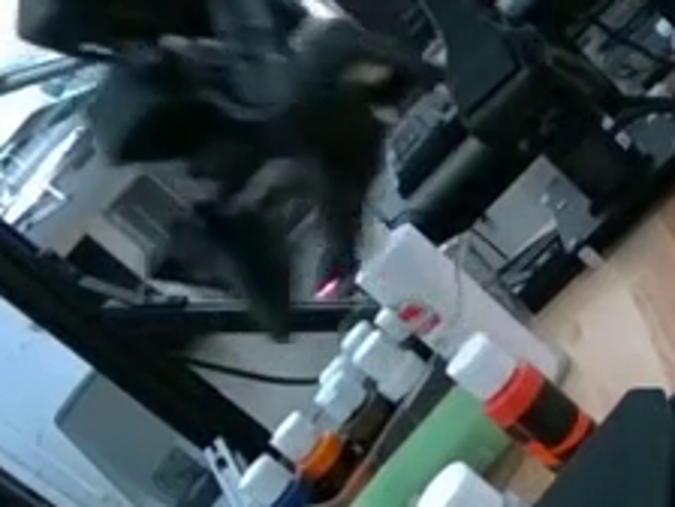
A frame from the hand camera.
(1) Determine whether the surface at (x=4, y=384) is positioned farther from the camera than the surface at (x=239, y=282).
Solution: Yes.
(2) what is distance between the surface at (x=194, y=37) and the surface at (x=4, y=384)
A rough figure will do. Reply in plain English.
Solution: Straight-line distance, the surface at (x=194, y=37) to the surface at (x=4, y=384): 360 centimeters.
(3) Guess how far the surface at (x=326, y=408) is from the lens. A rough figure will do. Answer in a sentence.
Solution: The distance from the camera to the surface at (x=326, y=408) comes out to 67 centimeters.
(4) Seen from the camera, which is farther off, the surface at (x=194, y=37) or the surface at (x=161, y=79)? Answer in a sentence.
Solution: Of the pair the surface at (x=194, y=37) and the surface at (x=161, y=79), the one farther out is the surface at (x=194, y=37).
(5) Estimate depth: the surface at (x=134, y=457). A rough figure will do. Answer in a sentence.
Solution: The distance from the camera to the surface at (x=134, y=457) comes out to 329 centimeters.
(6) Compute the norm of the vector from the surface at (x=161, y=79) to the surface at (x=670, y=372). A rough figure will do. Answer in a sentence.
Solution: Taking depth into account, the surface at (x=161, y=79) and the surface at (x=670, y=372) are 29 centimeters apart.
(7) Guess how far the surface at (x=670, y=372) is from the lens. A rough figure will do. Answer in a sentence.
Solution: Relative to the camera, the surface at (x=670, y=372) sits at a depth of 50 centimeters.
